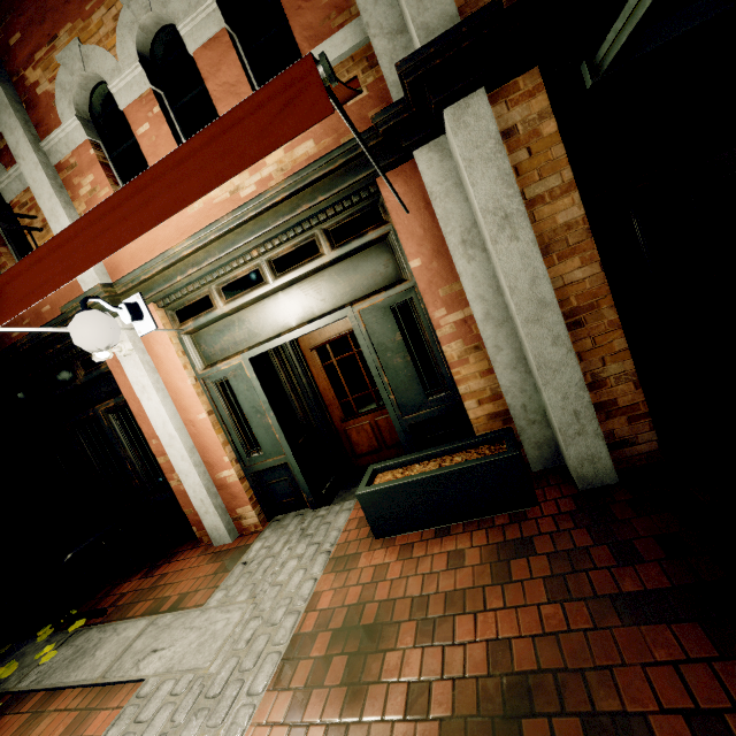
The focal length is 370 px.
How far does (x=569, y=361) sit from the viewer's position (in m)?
2.79

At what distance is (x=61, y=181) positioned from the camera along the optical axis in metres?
4.23

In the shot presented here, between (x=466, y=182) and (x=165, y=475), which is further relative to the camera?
(x=165, y=475)

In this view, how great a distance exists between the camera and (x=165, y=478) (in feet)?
17.4

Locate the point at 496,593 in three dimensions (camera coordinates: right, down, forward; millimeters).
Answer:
(828, 1460, 2377)

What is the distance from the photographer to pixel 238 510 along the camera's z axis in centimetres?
474

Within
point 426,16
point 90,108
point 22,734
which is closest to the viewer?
point 426,16

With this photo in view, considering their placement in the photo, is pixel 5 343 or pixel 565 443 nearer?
pixel 565 443

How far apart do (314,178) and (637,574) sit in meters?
3.78

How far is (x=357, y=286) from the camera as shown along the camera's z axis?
3.88m

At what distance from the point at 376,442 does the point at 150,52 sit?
5.22m

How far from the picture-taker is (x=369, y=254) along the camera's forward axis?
3.77m

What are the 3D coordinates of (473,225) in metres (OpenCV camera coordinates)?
(0.90, -1.21, 3.14)

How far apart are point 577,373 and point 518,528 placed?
128cm

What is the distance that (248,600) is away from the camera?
10.9ft

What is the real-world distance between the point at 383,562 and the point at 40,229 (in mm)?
5405

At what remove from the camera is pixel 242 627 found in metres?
3.03

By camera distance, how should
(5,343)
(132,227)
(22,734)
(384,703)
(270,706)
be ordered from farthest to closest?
(5,343)
(22,734)
(270,706)
(384,703)
(132,227)

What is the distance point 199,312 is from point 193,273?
0.51 meters

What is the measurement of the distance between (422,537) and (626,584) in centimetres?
153

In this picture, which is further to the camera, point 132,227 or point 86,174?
point 86,174

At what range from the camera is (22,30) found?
392 centimetres

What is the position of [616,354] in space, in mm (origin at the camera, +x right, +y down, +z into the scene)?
(1923, -102, 2842)
